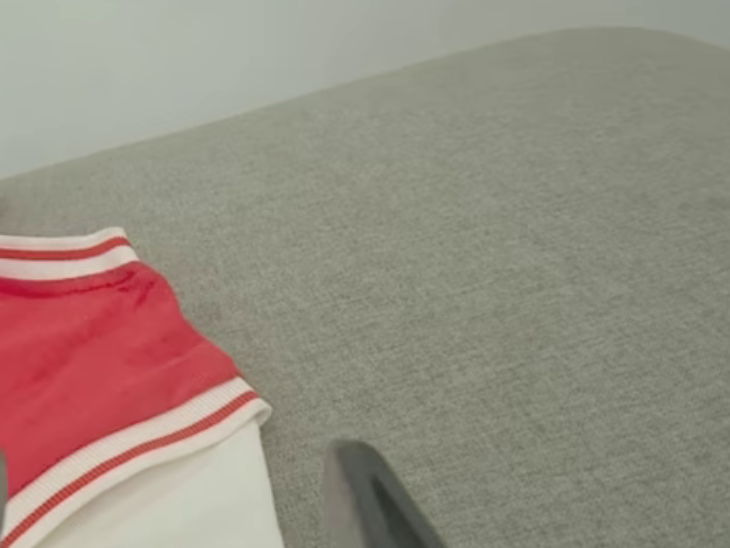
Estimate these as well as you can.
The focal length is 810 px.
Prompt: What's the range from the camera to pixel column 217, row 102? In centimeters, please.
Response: 61.1cm

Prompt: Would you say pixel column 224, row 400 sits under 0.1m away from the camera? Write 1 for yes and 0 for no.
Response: 0

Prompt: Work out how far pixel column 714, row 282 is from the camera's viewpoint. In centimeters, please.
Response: 25.5cm

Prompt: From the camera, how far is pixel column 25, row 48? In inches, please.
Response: 21.8in

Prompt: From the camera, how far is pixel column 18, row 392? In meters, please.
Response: 0.216m

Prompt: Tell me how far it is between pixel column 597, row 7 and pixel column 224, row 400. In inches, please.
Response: 22.2in

